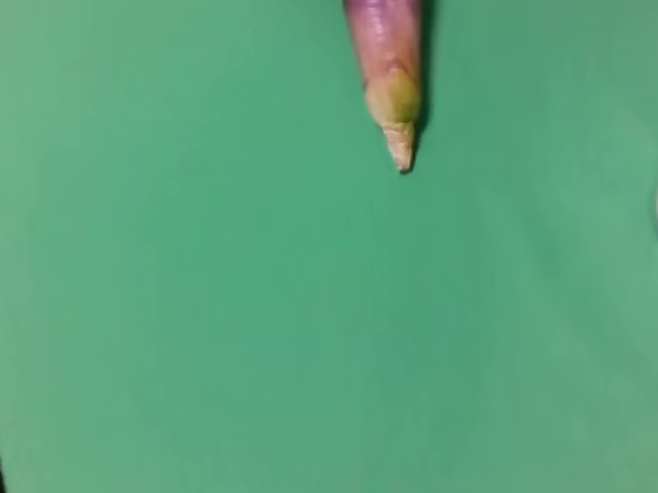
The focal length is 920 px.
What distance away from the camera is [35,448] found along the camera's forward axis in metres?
0.402

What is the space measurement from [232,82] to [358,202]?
83 millimetres

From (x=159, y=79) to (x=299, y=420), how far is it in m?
0.171

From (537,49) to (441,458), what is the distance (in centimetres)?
19.5

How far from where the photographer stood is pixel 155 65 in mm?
436

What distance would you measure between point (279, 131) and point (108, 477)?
17.1 cm

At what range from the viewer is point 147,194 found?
424 mm

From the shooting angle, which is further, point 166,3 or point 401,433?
point 166,3

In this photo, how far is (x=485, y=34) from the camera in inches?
17.16

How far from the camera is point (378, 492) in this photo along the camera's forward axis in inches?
15.57

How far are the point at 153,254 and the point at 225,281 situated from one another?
0.035 metres

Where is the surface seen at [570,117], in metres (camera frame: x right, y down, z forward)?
(0.113, -0.060, 0.427)

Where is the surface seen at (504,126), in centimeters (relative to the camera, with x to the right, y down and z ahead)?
(8.2, -5.6, 42.7)

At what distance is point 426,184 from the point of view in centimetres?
42.2

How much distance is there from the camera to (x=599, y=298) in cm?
41.1

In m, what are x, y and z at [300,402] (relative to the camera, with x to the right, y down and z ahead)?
(-0.012, 0.068, 0.404)

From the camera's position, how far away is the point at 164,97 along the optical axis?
43.3 cm

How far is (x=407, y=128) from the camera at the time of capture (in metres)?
0.414

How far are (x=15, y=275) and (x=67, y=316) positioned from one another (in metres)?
0.030
